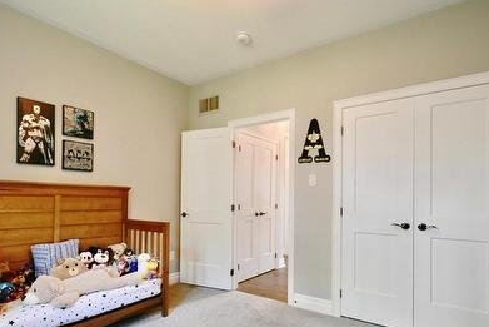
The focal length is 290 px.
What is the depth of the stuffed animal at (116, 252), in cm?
273.8
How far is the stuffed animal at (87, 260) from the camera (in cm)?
250.7
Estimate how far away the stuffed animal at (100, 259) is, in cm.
253.9
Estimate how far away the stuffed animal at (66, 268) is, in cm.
227.5
